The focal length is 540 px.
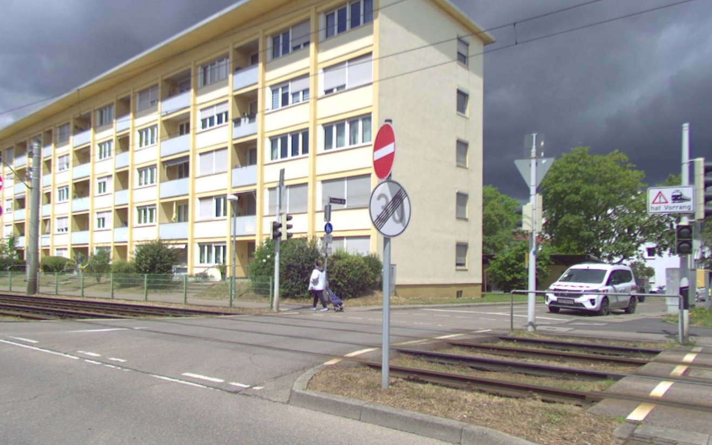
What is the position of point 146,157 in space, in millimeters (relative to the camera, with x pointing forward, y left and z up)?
(35531, 14200, 4320)

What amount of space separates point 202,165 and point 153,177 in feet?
18.3

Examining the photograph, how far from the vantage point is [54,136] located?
150ft

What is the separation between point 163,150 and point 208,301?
606 inches

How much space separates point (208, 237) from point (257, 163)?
199 inches

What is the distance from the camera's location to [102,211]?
3934 centimetres

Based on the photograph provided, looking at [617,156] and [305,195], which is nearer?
[305,195]

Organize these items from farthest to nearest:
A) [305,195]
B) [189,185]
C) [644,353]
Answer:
[189,185]
[305,195]
[644,353]

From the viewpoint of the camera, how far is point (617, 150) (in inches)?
2146

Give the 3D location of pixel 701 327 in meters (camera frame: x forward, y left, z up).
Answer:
(13.62, -8.22, -2.46)

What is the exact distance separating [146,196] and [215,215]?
767 cm

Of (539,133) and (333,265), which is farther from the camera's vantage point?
(333,265)

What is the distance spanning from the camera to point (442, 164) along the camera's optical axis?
27380mm

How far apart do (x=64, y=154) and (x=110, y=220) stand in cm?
1039

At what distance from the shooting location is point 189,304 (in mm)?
19251

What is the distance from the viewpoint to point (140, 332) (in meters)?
10.7

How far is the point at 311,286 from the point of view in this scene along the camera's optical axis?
17.2 m

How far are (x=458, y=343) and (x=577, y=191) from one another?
155 feet

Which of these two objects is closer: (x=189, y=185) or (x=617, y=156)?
(x=189, y=185)

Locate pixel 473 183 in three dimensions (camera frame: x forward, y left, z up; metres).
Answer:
(29.88, -6.24, 2.03)

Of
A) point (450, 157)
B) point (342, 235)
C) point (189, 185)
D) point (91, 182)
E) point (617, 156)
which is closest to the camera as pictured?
point (342, 235)

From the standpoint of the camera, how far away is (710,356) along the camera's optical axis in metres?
8.94

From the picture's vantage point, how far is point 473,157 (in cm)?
3000
